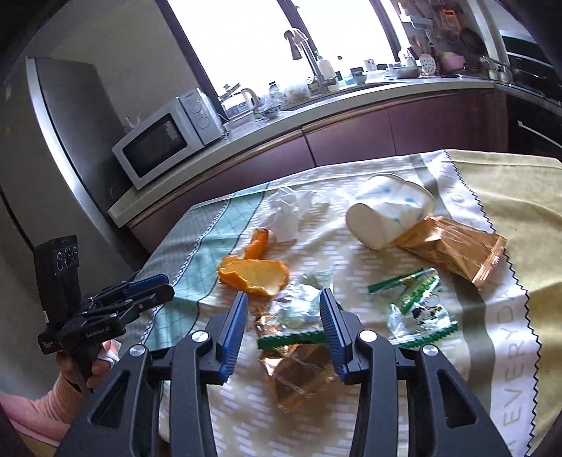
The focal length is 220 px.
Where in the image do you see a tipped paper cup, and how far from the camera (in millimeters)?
(386, 214), 178 millimeters

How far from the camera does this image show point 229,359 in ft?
0.244

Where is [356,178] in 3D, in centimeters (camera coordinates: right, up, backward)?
(11.9, 10.4, -32.0)

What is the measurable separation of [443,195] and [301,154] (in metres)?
0.517

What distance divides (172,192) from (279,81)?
0.819m

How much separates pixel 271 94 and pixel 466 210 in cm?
112.0

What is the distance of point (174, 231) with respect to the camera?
45.9 centimetres

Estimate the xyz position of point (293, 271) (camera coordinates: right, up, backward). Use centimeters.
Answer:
(1.2, -3.0, -23.2)

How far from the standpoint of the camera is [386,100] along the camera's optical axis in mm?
587

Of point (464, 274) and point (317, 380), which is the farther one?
point (464, 274)

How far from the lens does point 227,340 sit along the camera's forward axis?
79 millimetres

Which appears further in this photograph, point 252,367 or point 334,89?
point 334,89

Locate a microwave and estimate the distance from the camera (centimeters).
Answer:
[169, 137], 68.8 centimeters

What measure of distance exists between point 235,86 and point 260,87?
21.0 centimetres

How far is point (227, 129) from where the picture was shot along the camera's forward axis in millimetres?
801

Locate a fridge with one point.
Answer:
(60, 141)

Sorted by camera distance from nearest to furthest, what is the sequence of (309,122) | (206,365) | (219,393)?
(206,365) → (219,393) → (309,122)

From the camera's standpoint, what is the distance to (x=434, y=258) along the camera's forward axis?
16.2 centimetres

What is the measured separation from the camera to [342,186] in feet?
1.051

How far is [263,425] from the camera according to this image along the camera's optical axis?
0.396 ft

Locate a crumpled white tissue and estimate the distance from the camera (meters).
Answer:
(286, 211), 0.257 meters
